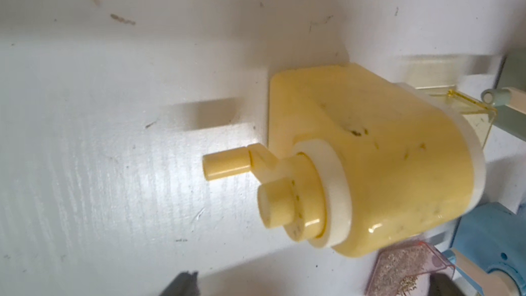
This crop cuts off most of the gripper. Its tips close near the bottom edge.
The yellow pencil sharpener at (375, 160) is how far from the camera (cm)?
It's about 11.0 cm away.
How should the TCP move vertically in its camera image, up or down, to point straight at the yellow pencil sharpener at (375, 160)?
Needs to go up.
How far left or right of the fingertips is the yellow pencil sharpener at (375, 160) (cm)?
My estimate is 2.0 cm right.
